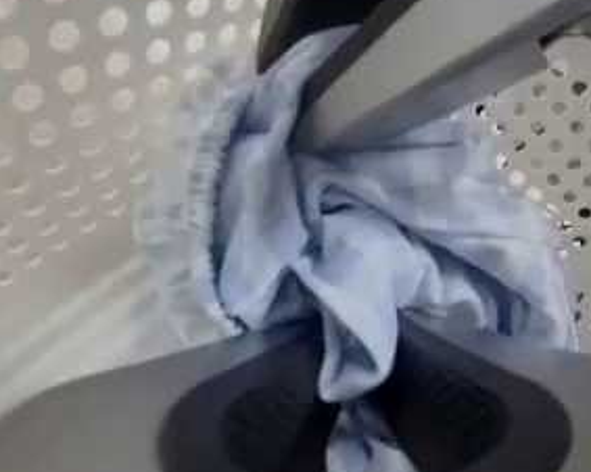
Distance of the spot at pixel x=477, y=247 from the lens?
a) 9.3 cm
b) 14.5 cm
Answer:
a) 9.3 cm
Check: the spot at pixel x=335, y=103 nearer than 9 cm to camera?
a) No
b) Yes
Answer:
b) Yes
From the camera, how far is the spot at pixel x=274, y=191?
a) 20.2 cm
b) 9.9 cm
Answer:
b) 9.9 cm
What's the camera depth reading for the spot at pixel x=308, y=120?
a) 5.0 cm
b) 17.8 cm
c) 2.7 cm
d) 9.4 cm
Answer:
d) 9.4 cm
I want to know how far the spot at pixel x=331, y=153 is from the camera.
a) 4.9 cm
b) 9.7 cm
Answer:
b) 9.7 cm
